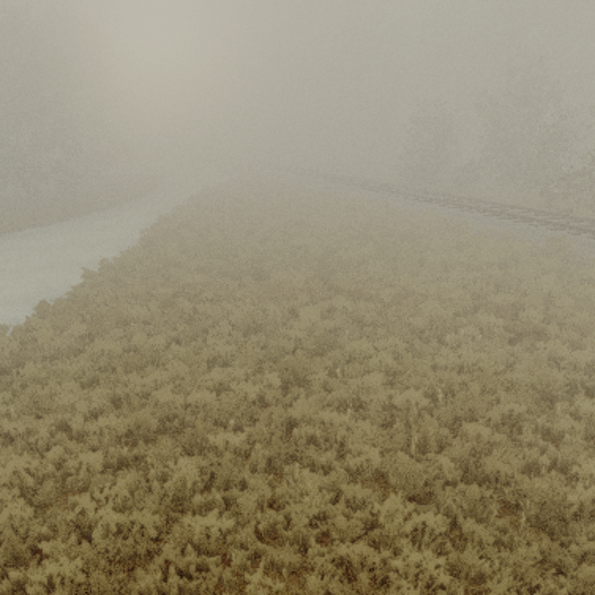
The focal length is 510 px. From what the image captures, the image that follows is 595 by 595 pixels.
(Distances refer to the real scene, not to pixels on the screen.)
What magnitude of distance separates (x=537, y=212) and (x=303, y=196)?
16.2 metres

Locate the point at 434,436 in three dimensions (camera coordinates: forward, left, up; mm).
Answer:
(8051, -2094, -2213)

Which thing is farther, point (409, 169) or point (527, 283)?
point (409, 169)

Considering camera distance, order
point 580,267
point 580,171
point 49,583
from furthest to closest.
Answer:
point 580,171 > point 580,267 > point 49,583

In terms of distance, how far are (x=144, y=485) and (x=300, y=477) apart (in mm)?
2370

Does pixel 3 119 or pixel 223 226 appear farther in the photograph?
pixel 3 119

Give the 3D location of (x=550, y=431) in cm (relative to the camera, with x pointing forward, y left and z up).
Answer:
(905, -421, -235)

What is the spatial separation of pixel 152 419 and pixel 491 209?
22159mm

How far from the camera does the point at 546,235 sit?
21.9m

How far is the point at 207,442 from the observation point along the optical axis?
813 cm

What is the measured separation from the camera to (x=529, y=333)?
42.2 feet

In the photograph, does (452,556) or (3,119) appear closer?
(452,556)

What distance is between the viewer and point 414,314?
1379cm

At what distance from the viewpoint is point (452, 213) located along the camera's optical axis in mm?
27682

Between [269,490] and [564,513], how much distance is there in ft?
13.4

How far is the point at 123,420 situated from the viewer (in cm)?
809

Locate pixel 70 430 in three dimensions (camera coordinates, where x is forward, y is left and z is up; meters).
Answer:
(8.93, 4.37, -2.54)

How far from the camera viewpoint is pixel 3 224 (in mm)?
31815

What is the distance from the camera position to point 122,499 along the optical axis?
21.4ft

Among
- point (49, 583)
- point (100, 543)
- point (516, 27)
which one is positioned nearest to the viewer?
point (49, 583)

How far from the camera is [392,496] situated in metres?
6.53
